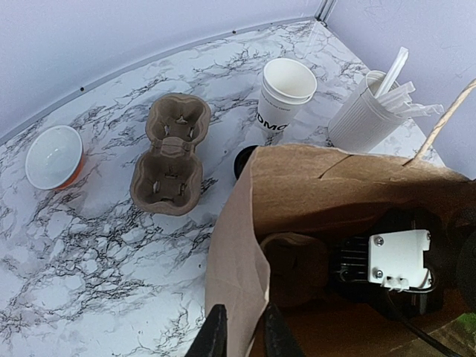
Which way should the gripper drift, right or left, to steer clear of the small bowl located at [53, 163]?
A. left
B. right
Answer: B. right
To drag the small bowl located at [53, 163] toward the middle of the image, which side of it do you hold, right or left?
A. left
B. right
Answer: B. right
